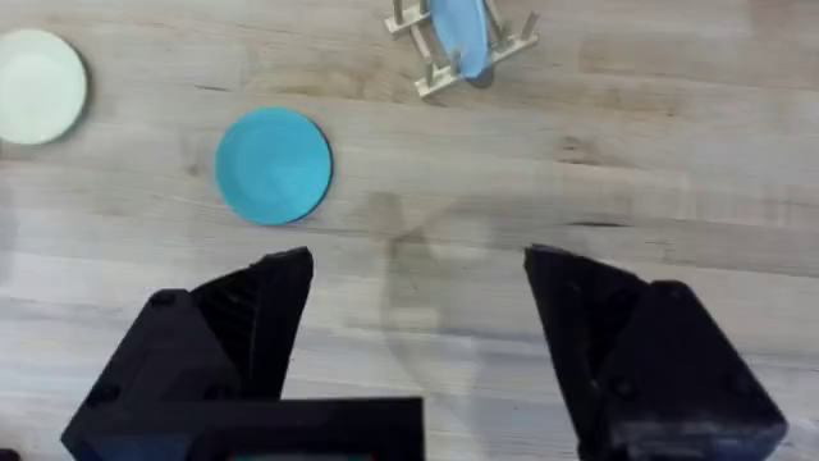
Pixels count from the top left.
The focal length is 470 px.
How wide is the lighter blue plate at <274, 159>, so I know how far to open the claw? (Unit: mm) 116
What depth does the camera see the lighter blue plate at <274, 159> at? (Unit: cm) 46.3
